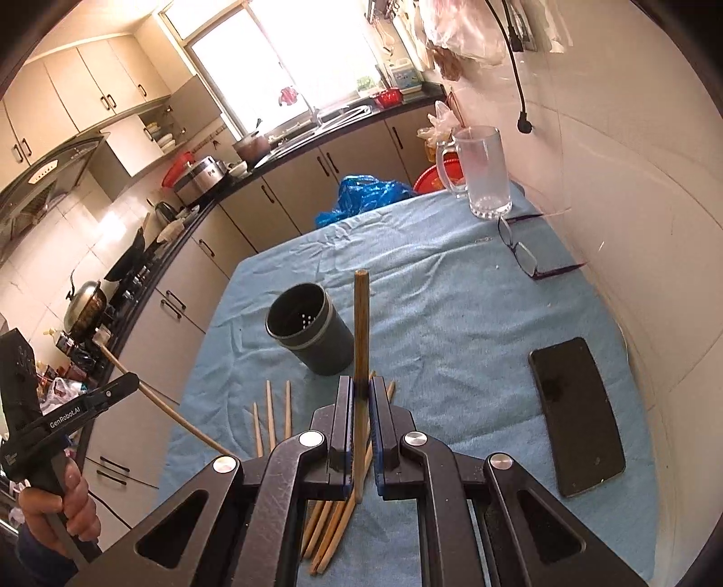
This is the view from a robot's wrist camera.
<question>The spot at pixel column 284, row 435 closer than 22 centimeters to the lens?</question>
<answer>no</answer>
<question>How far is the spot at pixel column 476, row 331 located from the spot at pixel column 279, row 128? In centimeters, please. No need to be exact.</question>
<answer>approx 205 centimeters</answer>
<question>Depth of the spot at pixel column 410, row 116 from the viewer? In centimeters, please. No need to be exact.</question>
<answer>It's 110 centimeters away.</answer>
